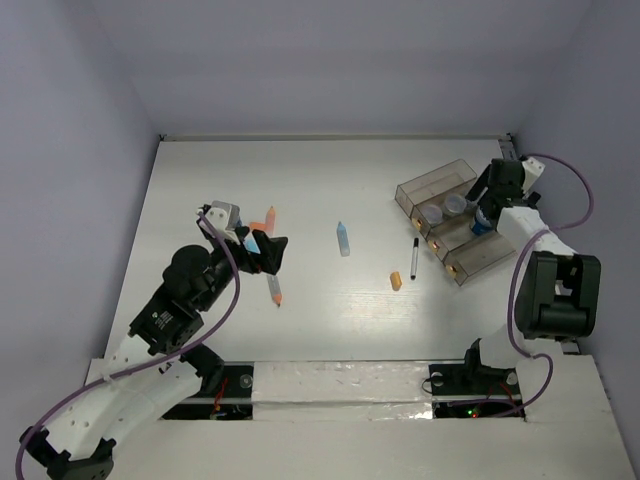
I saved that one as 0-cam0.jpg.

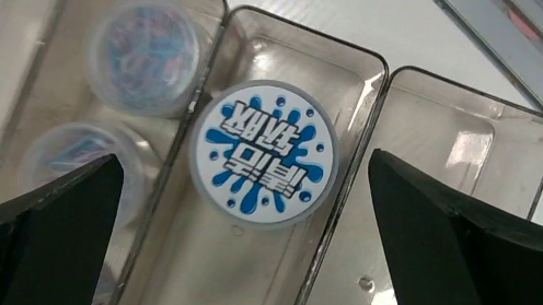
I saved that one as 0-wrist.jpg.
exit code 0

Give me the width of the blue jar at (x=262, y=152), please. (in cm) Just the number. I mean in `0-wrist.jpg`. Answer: 6.2
